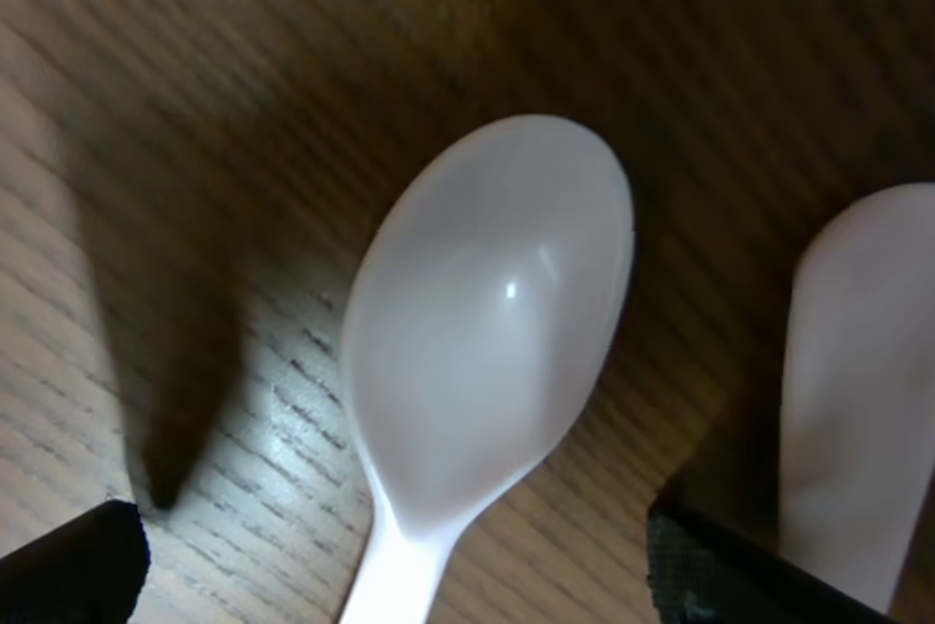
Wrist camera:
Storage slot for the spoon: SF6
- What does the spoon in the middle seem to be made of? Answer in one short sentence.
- It seems to be made of smooth plastic.
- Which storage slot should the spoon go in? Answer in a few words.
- Slot SF6
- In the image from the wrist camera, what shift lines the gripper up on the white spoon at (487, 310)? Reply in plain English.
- The offset is 0.013 m right and 0.040 m up.
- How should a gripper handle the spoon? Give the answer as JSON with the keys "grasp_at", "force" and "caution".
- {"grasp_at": "handle", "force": "gentle", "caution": "avoid bending it or touching the bowl"}
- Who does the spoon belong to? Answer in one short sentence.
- I can't tell from the photo who owns the spoon.
